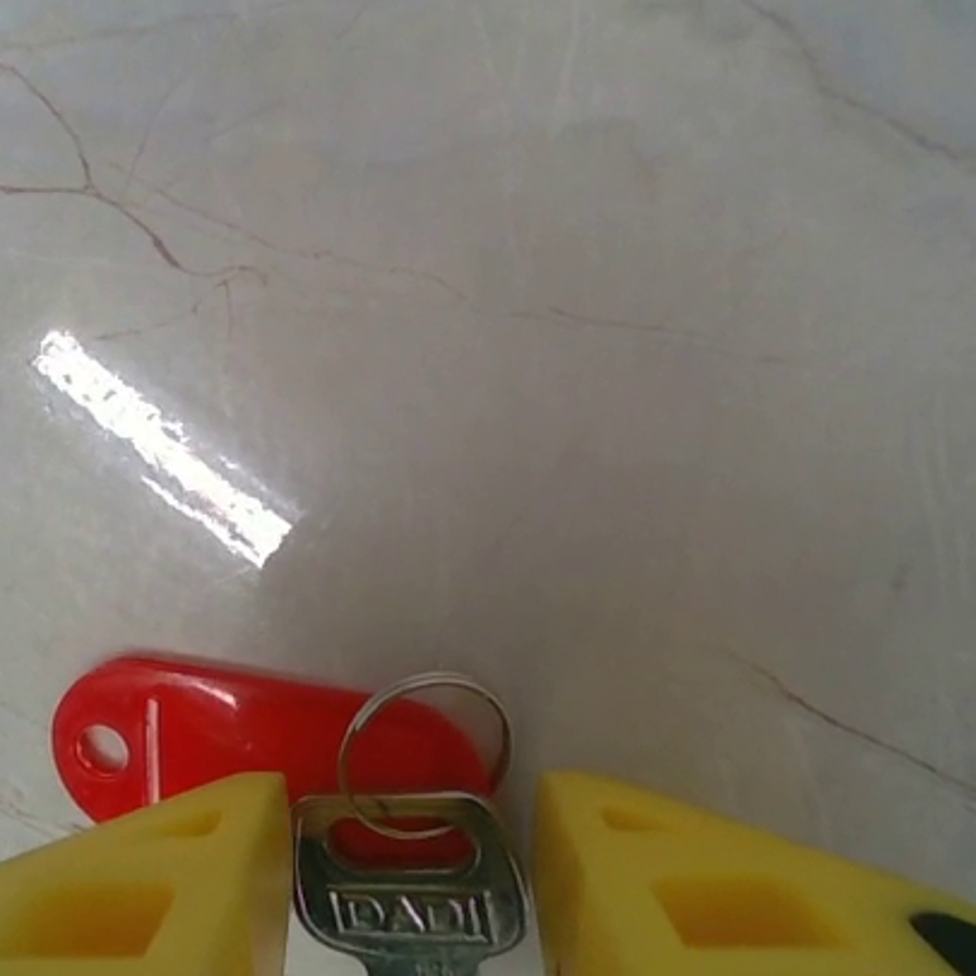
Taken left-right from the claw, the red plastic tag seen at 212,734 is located 2.0 cm left.
